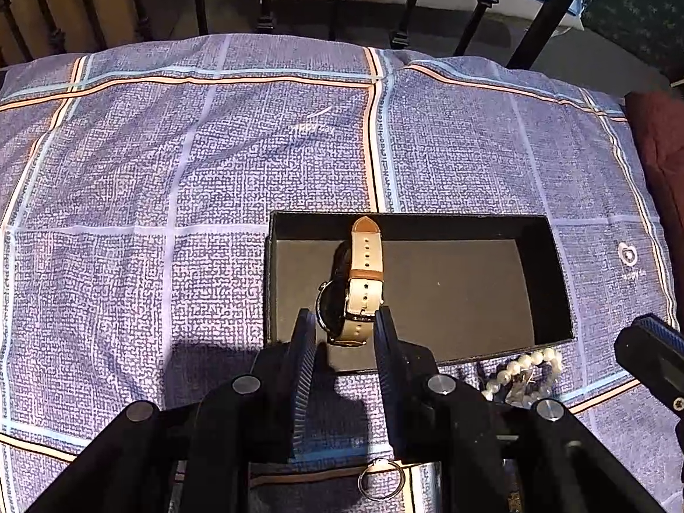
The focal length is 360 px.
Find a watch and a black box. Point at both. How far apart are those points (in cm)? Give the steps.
Watch: at (354, 317), depth ≈ 17.9 cm
Black box: at (471, 288), depth ≈ 24.9 cm
Offset in the image plane ≈ 8.7 cm
Depth offset = 24.9 − 17.9 = 7.0 cm
Distance = √(offset in the image plane² + depth offset²) = √(8.7² + 7.0²) = 11.2 cm
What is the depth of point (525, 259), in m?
0.260
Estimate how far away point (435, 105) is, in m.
0.318
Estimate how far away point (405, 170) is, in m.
0.283
